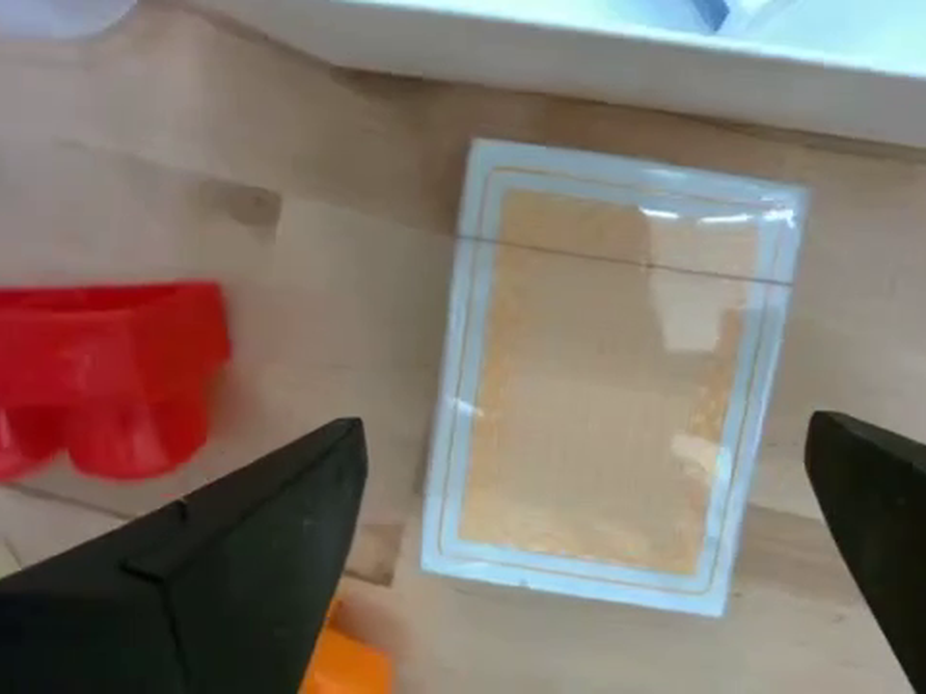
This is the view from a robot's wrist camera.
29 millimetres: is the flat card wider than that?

Yep.

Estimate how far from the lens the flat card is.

Close to 128 millimetres.

